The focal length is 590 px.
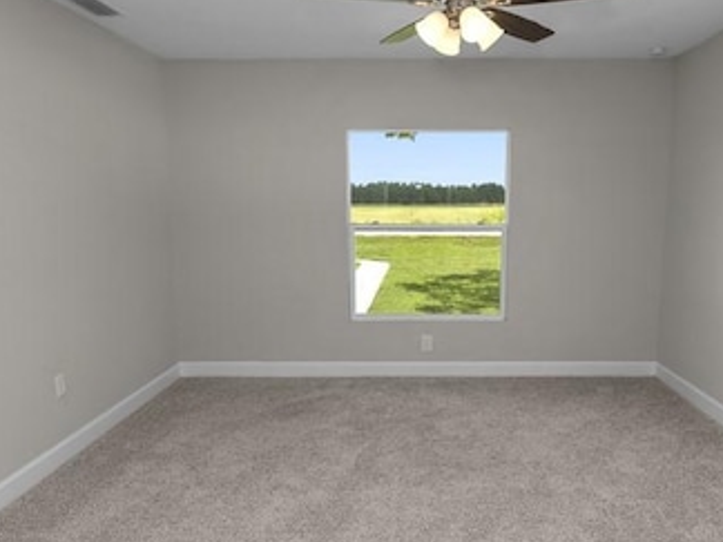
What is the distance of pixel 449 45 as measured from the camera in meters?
2.26

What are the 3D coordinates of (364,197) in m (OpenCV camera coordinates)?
(0.05, -0.55, 4.47)

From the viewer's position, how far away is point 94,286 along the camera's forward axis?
3.59 metres

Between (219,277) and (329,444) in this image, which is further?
(219,277)

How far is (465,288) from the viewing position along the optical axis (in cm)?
881

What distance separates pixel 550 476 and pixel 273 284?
2.55 m

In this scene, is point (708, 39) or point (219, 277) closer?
point (708, 39)

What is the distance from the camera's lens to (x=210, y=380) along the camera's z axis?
4655mm

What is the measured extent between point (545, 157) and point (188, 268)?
282cm

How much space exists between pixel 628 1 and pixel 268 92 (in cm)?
252

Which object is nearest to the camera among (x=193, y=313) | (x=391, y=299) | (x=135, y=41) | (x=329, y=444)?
(x=329, y=444)

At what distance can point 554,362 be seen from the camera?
14.8 feet

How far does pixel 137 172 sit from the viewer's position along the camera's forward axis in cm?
408

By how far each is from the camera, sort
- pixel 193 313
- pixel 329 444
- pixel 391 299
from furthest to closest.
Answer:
pixel 391 299
pixel 193 313
pixel 329 444

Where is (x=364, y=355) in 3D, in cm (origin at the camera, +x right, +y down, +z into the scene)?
(5, 67, 463)

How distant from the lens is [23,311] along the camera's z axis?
2.96m

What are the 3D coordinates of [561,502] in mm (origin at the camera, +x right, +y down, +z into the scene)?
(913, 1055, 2590)

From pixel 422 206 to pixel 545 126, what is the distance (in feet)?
3.58

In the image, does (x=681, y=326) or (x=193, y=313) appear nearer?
(x=681, y=326)

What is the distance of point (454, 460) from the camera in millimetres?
3083

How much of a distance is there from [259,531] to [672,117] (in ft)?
12.6

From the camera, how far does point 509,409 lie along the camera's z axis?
381cm

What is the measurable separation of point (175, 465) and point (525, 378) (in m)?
2.60
